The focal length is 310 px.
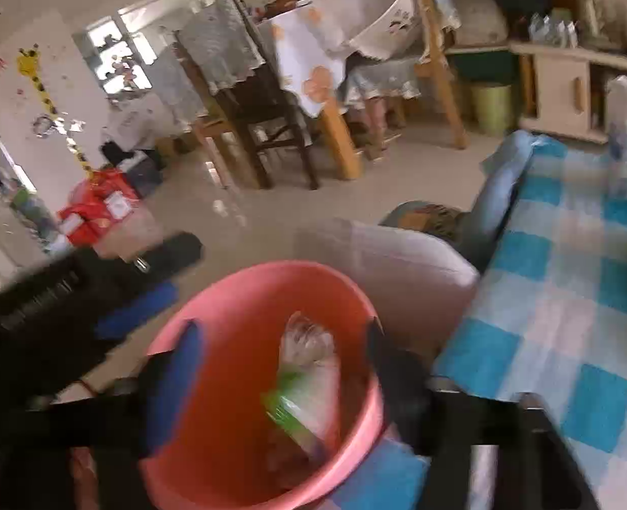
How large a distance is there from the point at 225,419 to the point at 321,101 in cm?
113.9

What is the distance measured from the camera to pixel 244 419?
0.264 metres

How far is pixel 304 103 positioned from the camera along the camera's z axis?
109.7cm

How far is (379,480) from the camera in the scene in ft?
0.524

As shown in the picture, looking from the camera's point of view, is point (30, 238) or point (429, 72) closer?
point (429, 72)

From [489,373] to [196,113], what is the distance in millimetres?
1552

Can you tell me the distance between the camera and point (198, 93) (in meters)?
1.217

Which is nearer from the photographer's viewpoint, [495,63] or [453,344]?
[453,344]

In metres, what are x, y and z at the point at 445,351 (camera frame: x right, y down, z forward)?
(0.102, 0.073, 0.216)

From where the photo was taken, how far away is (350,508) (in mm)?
150

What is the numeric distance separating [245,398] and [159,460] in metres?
0.113

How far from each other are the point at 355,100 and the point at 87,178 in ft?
8.530

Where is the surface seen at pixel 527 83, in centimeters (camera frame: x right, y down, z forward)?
(89.4, -67.9, 90.2)

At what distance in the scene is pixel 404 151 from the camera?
1.382 metres

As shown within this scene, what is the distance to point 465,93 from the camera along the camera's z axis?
1.211 m

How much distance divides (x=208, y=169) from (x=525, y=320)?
8.095ft

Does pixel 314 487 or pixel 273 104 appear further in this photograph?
pixel 273 104

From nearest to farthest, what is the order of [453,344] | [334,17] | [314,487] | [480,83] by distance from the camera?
[314,487]
[453,344]
[334,17]
[480,83]

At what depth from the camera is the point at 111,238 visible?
2.182m

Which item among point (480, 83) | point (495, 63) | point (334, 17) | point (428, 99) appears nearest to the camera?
point (334, 17)

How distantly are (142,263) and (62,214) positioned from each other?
2.952 metres

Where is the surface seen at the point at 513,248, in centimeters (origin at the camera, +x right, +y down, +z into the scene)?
(19.1, -0.4, 25.2)

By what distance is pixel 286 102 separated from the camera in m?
1.149
